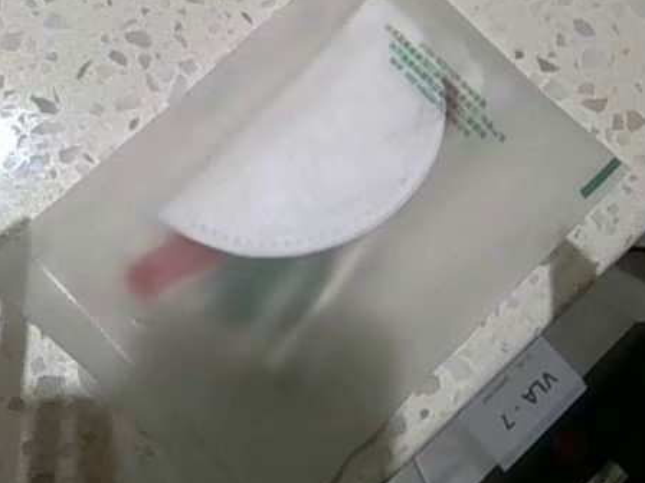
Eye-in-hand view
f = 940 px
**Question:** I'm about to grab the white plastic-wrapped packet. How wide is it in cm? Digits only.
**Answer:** 6.8

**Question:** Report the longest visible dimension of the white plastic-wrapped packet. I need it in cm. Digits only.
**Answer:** 9.8

